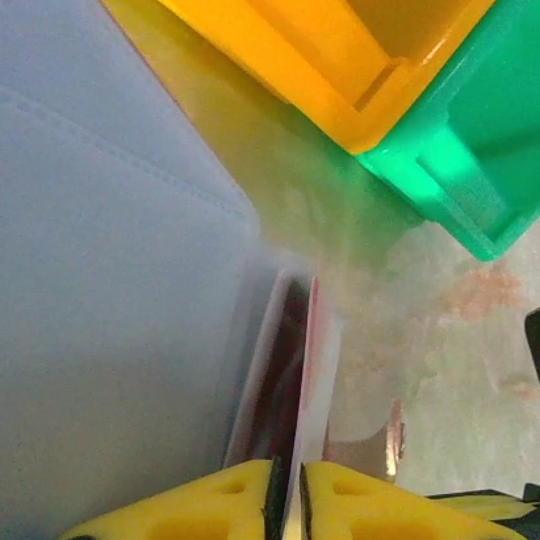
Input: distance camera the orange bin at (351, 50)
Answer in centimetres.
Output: 14.1
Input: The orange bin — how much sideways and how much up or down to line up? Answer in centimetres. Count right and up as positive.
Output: +1.5, +6.2
